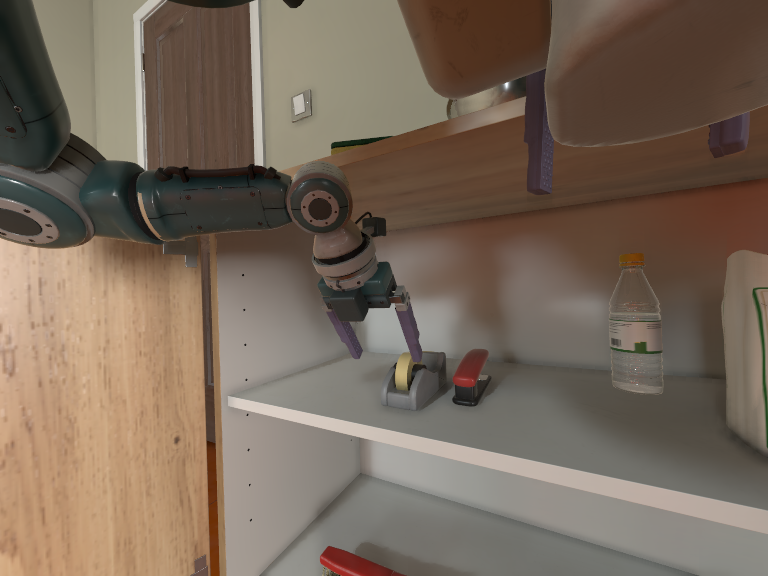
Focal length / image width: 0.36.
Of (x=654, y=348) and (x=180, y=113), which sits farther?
(x=180, y=113)

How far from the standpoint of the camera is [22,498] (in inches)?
13.92

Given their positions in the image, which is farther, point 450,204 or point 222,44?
point 222,44

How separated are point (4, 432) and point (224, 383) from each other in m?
0.235

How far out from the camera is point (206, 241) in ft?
4.174

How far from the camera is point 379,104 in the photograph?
871mm

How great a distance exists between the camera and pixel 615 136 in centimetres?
6.5

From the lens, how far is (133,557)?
1.378 feet

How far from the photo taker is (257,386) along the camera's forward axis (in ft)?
1.858

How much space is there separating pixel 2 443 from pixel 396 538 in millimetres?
648

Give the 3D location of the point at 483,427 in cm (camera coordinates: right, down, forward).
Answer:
(12.2, 17.1, 37.0)

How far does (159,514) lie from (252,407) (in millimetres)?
186

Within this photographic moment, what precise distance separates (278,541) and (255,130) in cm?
121.8

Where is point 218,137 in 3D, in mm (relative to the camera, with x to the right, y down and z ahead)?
(-676, -615, 1233)

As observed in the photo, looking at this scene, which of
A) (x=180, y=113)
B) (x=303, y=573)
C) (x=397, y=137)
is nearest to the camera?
(x=397, y=137)

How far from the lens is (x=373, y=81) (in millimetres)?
879

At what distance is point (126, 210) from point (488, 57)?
281mm

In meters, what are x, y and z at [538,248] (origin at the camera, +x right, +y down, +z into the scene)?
(0.331, -0.085, 0.648)

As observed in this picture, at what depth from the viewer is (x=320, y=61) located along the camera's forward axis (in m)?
0.971

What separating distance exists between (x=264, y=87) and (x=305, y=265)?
2.694 feet

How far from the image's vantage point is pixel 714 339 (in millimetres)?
521

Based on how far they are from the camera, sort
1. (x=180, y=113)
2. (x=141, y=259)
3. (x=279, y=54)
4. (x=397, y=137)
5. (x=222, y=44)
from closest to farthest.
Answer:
(x=397, y=137) → (x=141, y=259) → (x=279, y=54) → (x=222, y=44) → (x=180, y=113)
